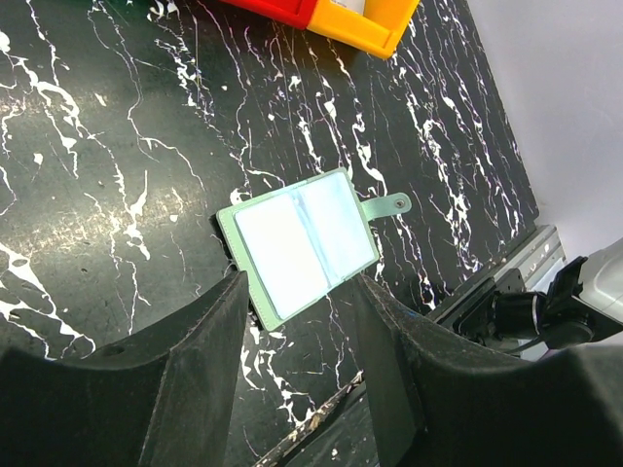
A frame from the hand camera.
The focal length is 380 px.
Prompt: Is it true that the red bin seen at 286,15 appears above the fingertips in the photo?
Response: yes

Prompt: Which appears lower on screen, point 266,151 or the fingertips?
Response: the fingertips

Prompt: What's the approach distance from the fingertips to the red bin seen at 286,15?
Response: 291 mm

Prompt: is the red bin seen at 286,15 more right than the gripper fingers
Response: no

